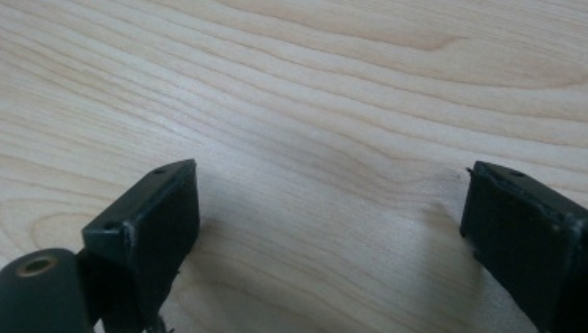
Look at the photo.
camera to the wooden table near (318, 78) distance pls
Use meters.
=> 0.129 m from the camera.
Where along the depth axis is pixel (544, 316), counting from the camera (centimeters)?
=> About 6.4 cm from the camera.
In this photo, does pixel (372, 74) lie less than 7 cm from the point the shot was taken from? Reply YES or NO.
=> NO
